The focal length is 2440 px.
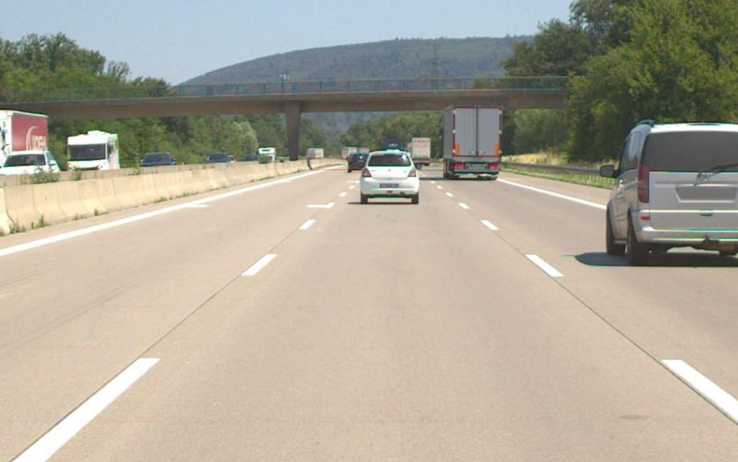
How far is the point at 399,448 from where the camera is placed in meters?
12.6

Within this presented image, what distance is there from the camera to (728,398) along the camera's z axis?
15145 millimetres

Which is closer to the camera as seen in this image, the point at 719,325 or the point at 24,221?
the point at 719,325

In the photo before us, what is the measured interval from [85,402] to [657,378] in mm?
4010

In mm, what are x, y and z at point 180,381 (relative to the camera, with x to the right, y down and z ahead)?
(-1240, 981, 16090)

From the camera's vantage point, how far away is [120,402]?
14.8 meters

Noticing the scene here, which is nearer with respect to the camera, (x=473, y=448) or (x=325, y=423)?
(x=473, y=448)

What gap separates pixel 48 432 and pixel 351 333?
714 cm

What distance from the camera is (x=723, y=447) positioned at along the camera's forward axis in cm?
1273

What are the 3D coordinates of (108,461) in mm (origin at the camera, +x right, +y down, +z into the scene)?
(-1289, 1135, 12170)

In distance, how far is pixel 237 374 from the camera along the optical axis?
661 inches

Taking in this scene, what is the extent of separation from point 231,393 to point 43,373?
1.87 metres

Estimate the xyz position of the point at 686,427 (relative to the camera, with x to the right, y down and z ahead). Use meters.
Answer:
(1.77, 1.08, 13.61)

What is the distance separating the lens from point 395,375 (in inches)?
660

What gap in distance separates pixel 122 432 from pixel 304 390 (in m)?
2.47

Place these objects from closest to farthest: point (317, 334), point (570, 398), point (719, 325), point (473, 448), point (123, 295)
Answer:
point (473, 448) → point (570, 398) → point (317, 334) → point (719, 325) → point (123, 295)

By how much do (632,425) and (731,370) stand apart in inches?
141

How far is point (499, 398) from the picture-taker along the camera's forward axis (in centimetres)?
1513

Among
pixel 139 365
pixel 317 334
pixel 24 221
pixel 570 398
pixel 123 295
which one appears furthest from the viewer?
pixel 24 221

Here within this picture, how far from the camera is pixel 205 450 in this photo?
12587mm

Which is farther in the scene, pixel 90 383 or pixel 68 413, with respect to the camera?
pixel 90 383

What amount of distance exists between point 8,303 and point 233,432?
36.5 feet

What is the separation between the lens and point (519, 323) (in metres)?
21.4
